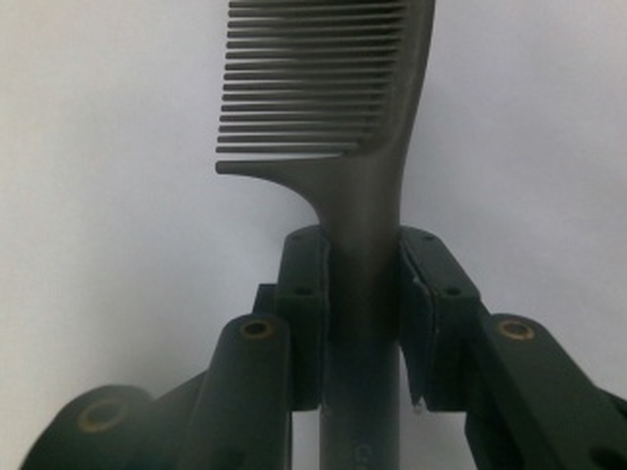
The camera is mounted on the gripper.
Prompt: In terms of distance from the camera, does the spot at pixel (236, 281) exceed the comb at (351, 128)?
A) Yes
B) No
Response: A

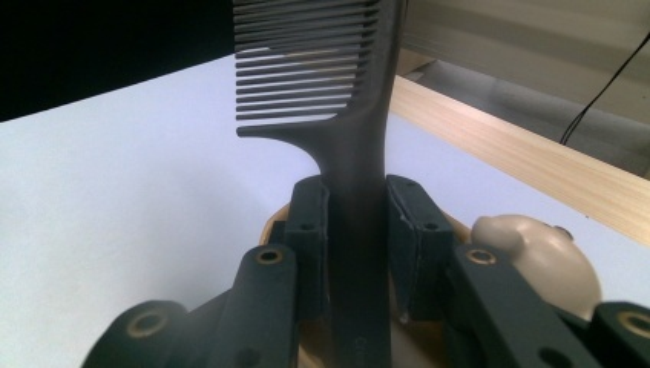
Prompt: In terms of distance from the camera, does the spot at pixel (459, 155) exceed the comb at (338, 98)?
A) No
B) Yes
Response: B

